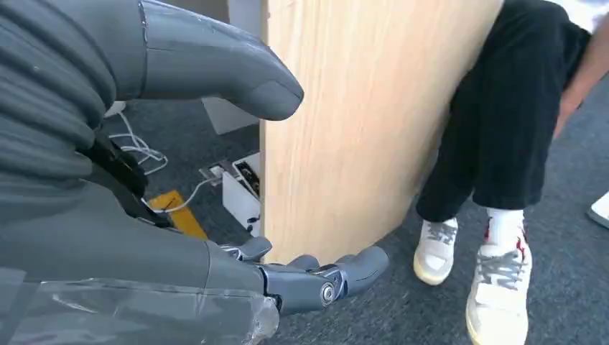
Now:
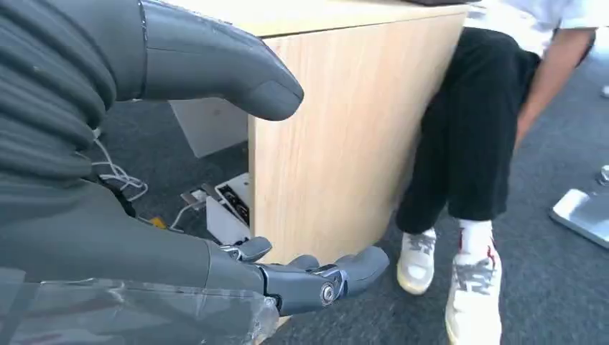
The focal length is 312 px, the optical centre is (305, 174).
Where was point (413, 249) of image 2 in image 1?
[432, 238]
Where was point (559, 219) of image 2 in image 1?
[596, 218]
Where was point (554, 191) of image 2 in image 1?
[593, 188]
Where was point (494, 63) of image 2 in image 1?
[538, 37]
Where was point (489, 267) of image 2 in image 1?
[518, 260]
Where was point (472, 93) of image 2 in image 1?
[509, 71]
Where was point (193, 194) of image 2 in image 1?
[211, 170]
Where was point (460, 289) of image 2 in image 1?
[484, 282]
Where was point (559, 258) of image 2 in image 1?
[593, 259]
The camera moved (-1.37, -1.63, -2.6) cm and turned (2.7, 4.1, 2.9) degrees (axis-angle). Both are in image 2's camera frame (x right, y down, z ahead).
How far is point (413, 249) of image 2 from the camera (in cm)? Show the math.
In image 1: (432, 238)
Lens distortion: small
Corrected for the turn = (432, 238) rotated by (-2.7, -4.1, -2.9) degrees = (411, 246)
Parallax in y = 246 - 249 = -3 px, too small to triangulate
Depth ≈ 92.9 cm
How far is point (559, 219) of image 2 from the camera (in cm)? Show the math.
In image 1: (596, 218)
Lens distortion: small
Corrected for the turn = (596, 218) rotated by (-2.7, -4.1, -2.9) degrees = (561, 216)
Parallax in y = 216 - 219 = -3 px, too small to triangulate
Depth ≈ 121.8 cm
